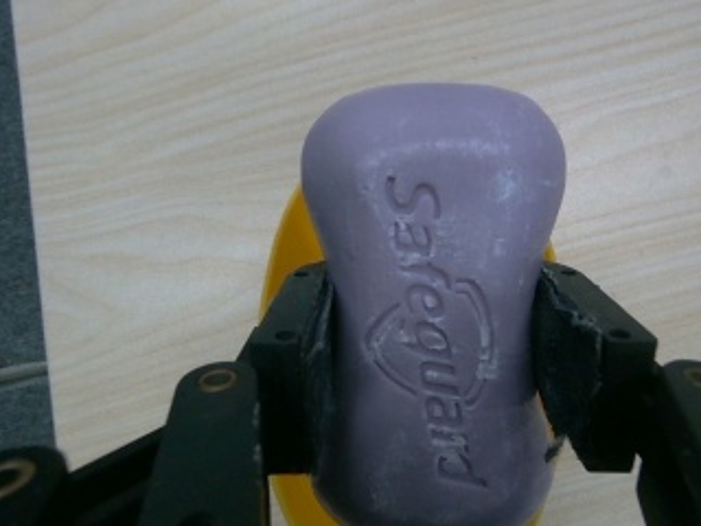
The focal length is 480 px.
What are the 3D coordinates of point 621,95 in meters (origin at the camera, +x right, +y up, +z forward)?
(0.109, 0.068, 0.182)

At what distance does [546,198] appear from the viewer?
0.076 metres

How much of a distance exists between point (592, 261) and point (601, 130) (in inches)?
2.12

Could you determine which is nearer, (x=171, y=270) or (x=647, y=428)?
(x=647, y=428)

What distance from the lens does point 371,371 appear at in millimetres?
78

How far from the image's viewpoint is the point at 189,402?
0.065m

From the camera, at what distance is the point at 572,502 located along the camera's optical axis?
0.510ft

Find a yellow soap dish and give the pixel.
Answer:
(283, 268)

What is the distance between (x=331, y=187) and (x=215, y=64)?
5.64 inches

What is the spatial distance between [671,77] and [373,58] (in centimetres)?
12.2

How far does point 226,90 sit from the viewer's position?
0.632 ft

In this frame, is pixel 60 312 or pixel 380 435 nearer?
pixel 380 435

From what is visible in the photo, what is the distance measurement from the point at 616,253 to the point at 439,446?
0.436 ft

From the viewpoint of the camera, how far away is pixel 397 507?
7.5 centimetres

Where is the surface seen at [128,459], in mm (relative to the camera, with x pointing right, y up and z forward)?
(-29, -26, 66)

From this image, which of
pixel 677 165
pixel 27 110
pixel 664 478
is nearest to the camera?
pixel 664 478

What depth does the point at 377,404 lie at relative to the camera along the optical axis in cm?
7.7

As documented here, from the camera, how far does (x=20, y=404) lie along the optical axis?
0.679 metres
